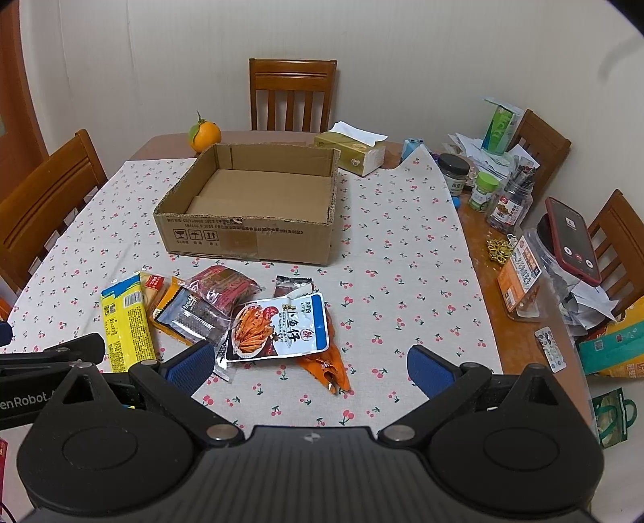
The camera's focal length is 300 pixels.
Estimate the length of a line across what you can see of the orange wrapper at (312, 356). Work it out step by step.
Physical span ~ 4.9 cm
Opposite edges: (297, 361), (338, 349)
Span in the image = sqrt((338 - 297)**2 + (361 - 349)**2) = 43 px
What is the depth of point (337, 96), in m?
1.224
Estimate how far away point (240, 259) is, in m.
0.431
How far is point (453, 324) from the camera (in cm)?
37.5
